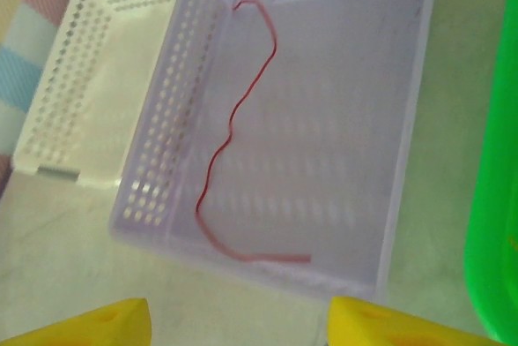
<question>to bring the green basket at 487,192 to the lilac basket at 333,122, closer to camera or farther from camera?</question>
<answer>farther</answer>
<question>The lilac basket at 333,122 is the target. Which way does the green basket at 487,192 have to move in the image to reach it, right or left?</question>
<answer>left</answer>
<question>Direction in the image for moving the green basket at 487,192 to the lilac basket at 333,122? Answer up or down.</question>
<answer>up</answer>
